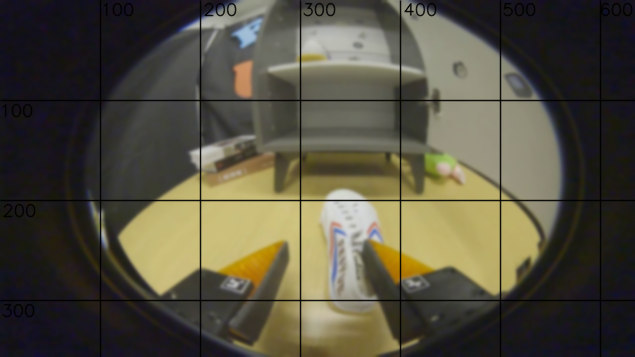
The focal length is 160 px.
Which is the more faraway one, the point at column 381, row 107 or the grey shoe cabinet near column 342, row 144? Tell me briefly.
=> The point at column 381, row 107 lies farther out.
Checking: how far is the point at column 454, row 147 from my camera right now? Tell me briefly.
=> 18.1 centimetres or so.
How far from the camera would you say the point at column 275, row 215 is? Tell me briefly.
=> Depth: 30.2 centimetres.
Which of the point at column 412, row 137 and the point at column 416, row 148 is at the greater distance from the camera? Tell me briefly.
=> The point at column 412, row 137 is the more distant one.
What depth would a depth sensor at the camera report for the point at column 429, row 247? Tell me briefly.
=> Somewhere near 19.2 centimetres.
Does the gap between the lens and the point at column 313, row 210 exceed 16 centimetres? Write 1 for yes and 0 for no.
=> 1
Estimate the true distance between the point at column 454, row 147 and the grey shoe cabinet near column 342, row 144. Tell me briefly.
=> About 19.8 centimetres, straight-line.
